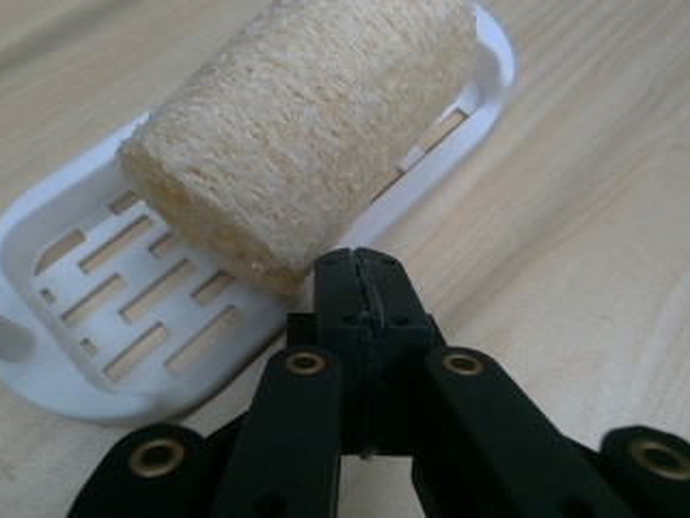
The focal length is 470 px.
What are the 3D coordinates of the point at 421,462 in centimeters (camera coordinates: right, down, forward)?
(1.2, 3.3, 7.5)

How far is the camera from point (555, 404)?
0.120 m

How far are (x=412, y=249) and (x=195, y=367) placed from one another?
0.217 feet

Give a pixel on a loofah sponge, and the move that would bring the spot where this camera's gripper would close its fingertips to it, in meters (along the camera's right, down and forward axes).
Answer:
[309,130], offset (-0.009, -0.033, -0.022)

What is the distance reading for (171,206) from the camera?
9.5cm

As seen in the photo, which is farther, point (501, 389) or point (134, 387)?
point (134, 387)

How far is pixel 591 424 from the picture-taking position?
0.120 m

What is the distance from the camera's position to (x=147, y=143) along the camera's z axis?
8.3 cm

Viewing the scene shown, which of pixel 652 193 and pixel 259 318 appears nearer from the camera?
pixel 259 318

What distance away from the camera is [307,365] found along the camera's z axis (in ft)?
0.236

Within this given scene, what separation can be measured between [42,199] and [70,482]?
0.066 meters

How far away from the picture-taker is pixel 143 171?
0.088 m

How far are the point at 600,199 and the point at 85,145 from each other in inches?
6.18

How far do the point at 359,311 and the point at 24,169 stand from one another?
113 mm

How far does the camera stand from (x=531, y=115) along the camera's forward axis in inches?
6.22

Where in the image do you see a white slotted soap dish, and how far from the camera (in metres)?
(74,357), 0.103 metres

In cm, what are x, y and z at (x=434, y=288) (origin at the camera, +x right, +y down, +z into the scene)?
(2.4, 0.8, 12.9)

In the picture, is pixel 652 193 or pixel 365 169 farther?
pixel 652 193

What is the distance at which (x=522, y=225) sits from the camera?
14.0cm
